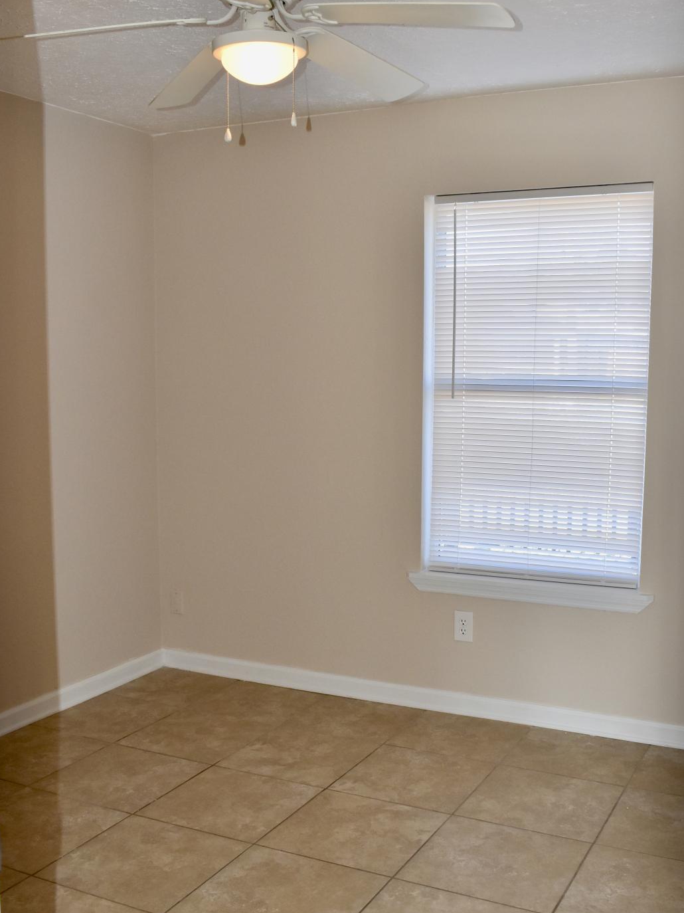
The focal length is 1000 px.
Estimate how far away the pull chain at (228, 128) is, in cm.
259.6
